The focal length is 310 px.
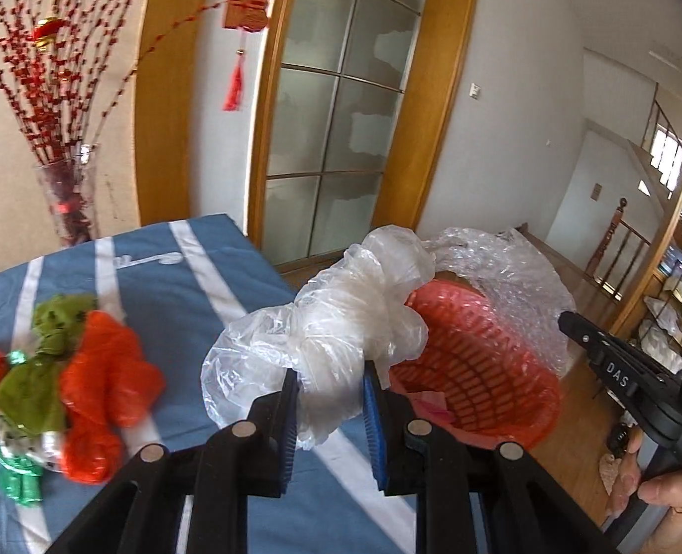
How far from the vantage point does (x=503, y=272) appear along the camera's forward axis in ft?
0.70

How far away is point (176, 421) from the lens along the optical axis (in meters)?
0.20

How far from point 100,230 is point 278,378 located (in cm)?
88.1

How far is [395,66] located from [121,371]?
170.5 centimetres

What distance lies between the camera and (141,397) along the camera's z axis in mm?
193

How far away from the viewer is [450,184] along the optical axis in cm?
173.0

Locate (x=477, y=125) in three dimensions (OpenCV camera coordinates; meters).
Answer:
(0.831, -0.931, 1.570)

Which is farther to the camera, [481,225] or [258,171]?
[481,225]

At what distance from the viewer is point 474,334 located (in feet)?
1.56

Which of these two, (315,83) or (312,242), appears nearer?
(315,83)

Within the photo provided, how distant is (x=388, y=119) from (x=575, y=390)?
189.5 centimetres

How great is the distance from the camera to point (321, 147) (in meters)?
1.37

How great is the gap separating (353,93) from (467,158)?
835 millimetres

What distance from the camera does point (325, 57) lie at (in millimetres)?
1087

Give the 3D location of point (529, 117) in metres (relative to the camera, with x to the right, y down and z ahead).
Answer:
(1.598, -1.375, 1.973)

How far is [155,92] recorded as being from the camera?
56.1 cm

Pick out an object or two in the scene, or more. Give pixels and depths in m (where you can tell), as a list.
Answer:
- blue striped table [174,290]: 0.323 m
- red plastic basket [483,370]: 0.470 m
- crumpled clear plastic bag [333,310]

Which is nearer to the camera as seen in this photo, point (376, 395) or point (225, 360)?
point (376, 395)
